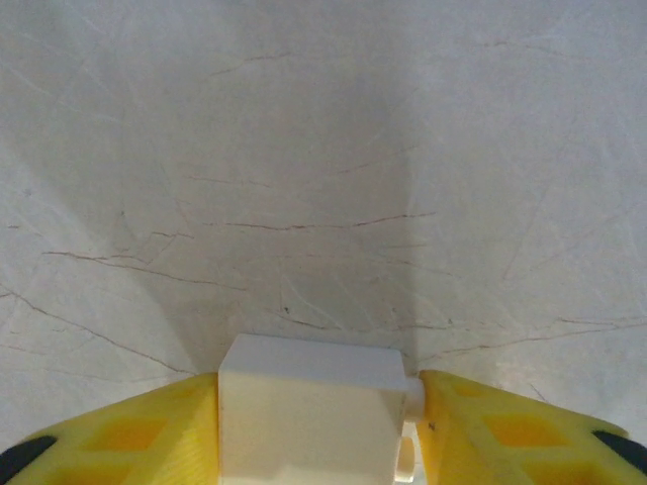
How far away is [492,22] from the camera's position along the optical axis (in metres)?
0.073

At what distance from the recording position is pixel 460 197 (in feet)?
0.269

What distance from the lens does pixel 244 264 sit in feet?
0.296

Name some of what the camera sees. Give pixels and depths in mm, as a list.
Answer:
- cream lego (308, 409): 80 mm

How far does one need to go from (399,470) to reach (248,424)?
3.6cm

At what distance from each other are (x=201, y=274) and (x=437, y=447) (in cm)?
6.2

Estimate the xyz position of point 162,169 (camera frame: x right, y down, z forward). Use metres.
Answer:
(-0.034, -0.016, 0.086)

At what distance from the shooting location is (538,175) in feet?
0.261

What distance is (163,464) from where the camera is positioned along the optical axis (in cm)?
5.7

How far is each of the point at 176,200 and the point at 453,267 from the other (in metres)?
0.062

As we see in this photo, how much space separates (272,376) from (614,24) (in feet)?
0.301

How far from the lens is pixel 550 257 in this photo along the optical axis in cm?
8.4

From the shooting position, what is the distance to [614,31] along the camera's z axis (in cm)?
7.2

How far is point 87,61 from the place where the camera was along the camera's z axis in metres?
0.081

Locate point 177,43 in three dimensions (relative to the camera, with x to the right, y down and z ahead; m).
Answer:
(-0.028, -0.040, 0.079)
